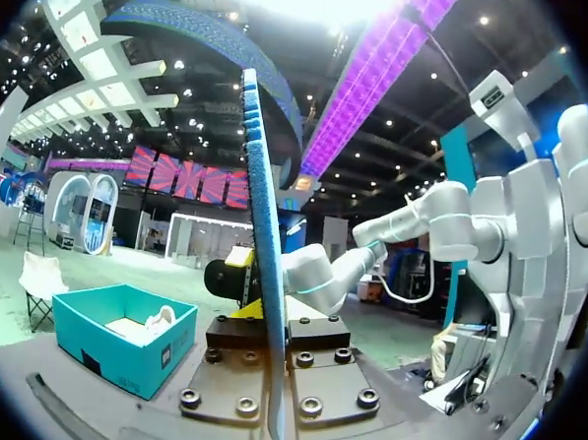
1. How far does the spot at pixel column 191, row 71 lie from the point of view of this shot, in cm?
around 344.2 cm
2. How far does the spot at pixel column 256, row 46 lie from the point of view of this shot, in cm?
around 306.5 cm
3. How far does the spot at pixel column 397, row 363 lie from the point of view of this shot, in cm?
around 166.8 cm
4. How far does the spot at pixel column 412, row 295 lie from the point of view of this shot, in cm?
around 421.0 cm
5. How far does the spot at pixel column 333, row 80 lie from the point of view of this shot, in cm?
around 388.8 cm
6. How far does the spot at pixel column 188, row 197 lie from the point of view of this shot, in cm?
around 645.8 cm
